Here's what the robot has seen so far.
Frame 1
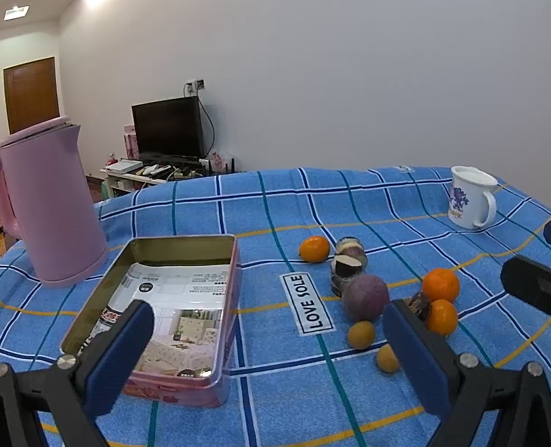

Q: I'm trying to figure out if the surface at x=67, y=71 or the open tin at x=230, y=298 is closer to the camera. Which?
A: open tin at x=230, y=298
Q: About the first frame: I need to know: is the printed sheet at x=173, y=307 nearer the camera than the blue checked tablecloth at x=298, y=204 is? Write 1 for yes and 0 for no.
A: 1
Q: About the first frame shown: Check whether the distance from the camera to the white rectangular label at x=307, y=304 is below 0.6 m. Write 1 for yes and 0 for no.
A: 1
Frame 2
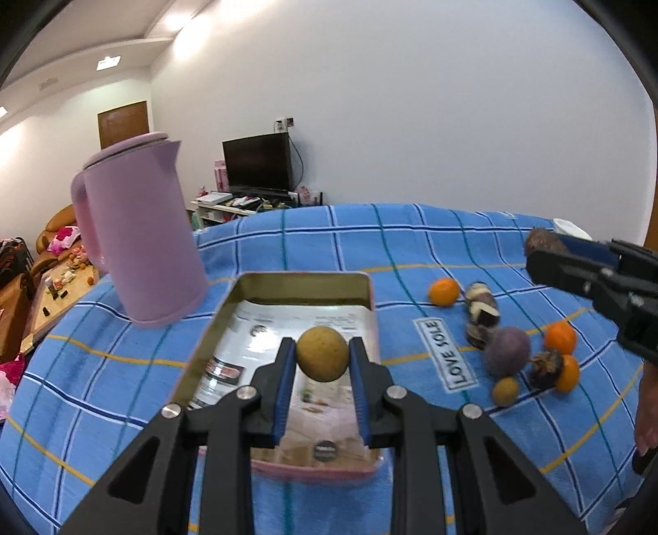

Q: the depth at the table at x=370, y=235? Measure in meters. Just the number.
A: 0.387
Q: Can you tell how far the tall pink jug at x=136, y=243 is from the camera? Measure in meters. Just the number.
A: 0.219
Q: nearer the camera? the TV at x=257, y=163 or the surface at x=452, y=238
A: surface at x=452, y=238
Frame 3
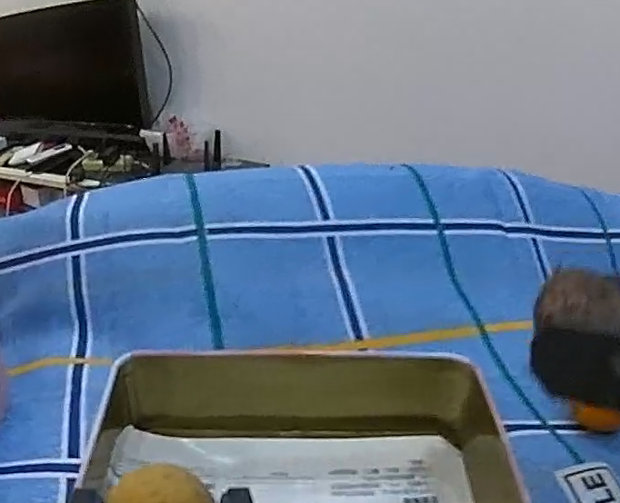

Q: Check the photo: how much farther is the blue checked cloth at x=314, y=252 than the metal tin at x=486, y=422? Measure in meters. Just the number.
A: 0.137
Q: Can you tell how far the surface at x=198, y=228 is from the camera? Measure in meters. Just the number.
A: 0.330
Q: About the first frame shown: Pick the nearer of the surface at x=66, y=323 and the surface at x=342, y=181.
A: surface at x=66, y=323
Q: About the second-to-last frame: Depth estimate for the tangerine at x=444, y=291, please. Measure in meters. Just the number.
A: 0.278
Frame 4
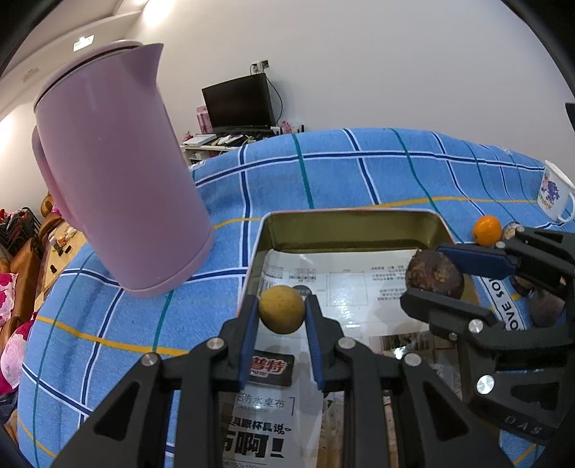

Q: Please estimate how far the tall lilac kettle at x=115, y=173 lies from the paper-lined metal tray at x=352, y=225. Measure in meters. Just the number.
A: 0.192
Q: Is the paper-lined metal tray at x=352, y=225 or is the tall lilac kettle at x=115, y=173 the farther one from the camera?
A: paper-lined metal tray
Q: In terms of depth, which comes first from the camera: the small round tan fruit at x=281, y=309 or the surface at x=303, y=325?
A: small round tan fruit at x=281, y=309
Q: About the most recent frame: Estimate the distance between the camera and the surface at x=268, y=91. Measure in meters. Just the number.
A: 1.314
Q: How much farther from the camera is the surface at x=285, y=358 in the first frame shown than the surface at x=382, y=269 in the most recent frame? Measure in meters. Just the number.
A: 0.056
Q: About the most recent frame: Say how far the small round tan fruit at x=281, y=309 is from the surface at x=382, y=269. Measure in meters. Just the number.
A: 0.110
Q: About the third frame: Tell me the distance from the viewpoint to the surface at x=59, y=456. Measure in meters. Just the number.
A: 0.215
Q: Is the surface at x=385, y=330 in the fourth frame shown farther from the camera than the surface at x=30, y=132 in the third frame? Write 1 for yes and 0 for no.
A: 0
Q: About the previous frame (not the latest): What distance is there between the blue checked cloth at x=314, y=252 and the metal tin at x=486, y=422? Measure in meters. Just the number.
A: 0.164
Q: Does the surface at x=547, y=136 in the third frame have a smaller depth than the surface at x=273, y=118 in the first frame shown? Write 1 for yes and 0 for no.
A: 1
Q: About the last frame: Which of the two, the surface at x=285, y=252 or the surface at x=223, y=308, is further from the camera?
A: surface at x=285, y=252
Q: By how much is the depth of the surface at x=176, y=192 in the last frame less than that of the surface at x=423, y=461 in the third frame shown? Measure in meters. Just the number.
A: 0.052
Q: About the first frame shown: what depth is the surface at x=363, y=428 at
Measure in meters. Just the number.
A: 0.160
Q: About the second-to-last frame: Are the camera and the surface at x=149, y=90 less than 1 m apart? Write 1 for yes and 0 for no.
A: 0
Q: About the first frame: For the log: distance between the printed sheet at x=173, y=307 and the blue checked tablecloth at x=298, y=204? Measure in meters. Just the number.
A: 0.273
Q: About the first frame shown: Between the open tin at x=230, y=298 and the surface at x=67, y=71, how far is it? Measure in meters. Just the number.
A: 4.216
